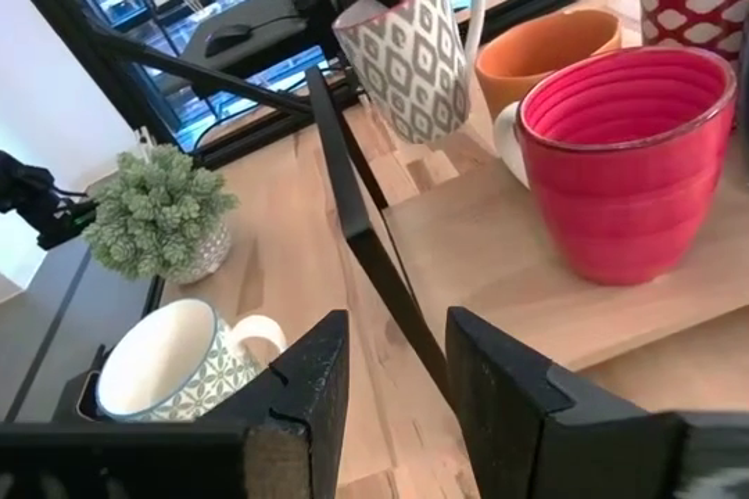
Suppose the green spiky plant ball gets packed so it sits right over the red mug at [610, 108]. In the photo, does the green spiky plant ball move left or right?

Right

In image terms, which way, left or right, should the gripper shift to go from the red mug at [610, 108] over to the green spiky plant ball?

Left

Which side of the image, left or right, is farther from the green-patterned mug at [178, 365]?

Right

If the green spiky plant ball and the red mug at [610, 108] were towed in a line straight toward the camera, would the red mug at [610, 108] be in front?

Yes

Which way should the green-patterned mug at [178, 365] slide to get closer to the centre of the photo, right or left?

Right

